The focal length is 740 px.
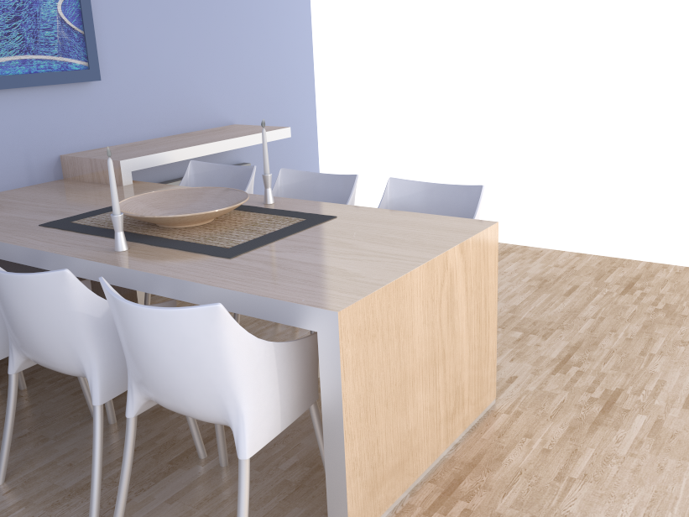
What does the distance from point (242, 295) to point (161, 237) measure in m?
0.72

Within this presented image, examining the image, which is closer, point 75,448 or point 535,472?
point 535,472

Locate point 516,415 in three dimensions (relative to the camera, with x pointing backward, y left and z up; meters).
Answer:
(-2.76, -0.64, -0.58)

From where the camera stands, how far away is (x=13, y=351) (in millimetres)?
2419

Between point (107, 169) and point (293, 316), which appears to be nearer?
point (293, 316)

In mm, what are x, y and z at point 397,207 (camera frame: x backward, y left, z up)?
(-3151, -225, 216)

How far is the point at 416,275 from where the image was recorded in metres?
2.19

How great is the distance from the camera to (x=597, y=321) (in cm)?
357

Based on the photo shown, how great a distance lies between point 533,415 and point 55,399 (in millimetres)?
1895

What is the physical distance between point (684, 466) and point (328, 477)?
1200 mm

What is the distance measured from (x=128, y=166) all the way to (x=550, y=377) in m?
2.17

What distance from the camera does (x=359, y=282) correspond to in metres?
2.08

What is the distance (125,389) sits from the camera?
2.29 m

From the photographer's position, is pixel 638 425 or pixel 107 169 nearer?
pixel 638 425

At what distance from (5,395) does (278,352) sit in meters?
1.72

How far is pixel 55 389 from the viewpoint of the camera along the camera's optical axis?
3.16 m

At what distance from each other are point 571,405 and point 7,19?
117 inches

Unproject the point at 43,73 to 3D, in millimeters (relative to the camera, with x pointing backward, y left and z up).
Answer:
(-3599, 1445, 889)

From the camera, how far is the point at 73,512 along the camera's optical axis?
2.33 m

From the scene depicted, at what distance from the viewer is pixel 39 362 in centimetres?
232

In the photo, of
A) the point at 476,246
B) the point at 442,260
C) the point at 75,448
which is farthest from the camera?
the point at 75,448

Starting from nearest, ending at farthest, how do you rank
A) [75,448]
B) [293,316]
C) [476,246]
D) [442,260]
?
[293,316]
[442,260]
[476,246]
[75,448]

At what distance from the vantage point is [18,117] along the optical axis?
3604 millimetres
